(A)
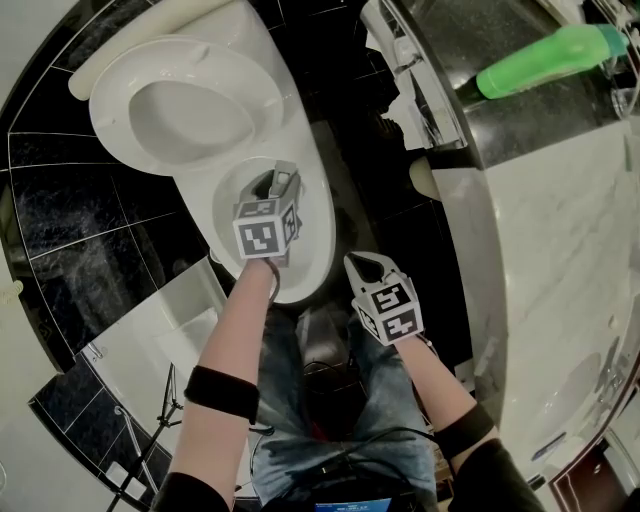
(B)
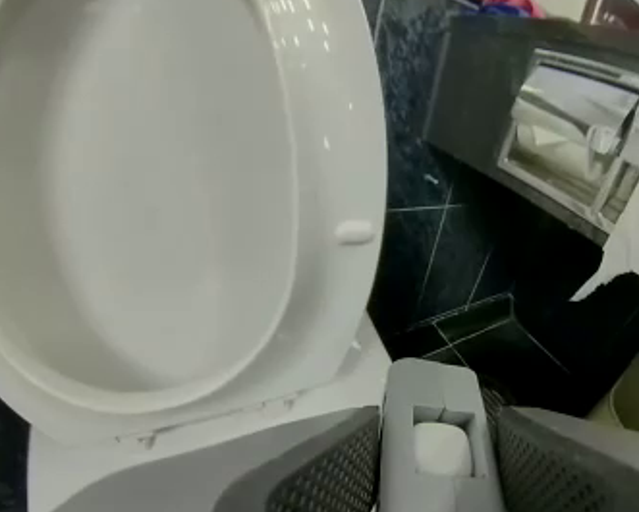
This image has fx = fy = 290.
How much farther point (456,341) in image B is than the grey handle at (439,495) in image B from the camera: 73.5cm.
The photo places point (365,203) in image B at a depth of 21.4cm.
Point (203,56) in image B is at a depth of 17.8cm.
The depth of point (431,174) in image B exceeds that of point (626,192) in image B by 37.4cm.
